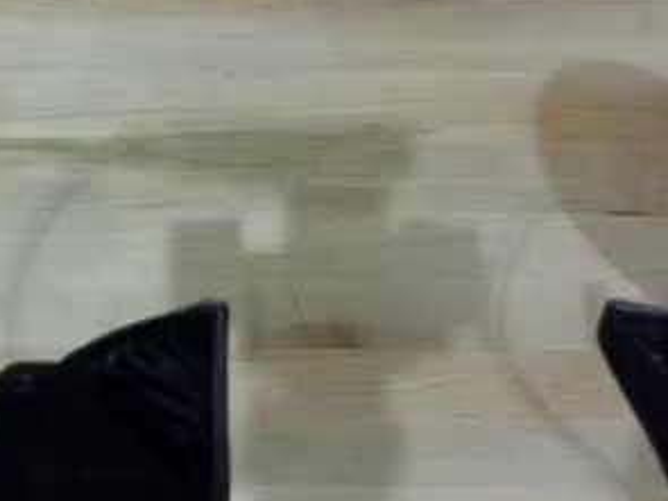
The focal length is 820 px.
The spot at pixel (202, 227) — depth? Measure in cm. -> The camera is 54.3 cm from the spot at pixel (202, 227).
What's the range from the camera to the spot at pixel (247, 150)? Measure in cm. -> The camera is 54.7 cm from the spot at pixel (247, 150).
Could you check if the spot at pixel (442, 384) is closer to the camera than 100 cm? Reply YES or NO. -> YES
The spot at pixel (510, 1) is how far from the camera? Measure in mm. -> That's 569 mm.
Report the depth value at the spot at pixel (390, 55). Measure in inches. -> Estimated at 22.0 in.
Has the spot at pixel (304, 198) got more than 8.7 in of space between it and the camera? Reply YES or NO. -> YES
